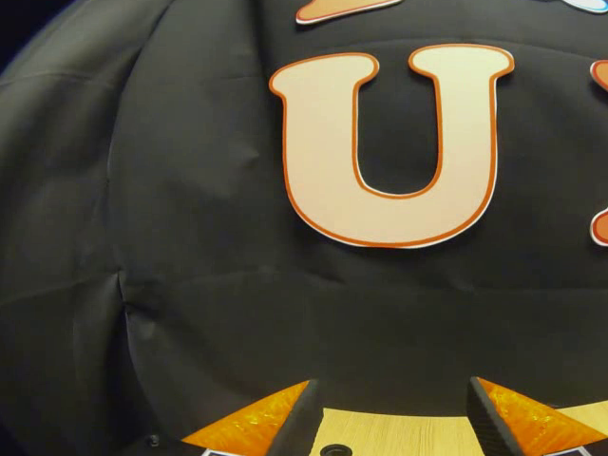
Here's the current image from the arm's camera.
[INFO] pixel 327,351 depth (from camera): 0.452 metres
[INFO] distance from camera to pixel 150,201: 0.460 metres
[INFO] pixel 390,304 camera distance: 0.394 metres
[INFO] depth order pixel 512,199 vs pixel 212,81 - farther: pixel 212,81
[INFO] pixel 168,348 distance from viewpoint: 0.464 metres
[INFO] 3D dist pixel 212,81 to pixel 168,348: 0.527 metres
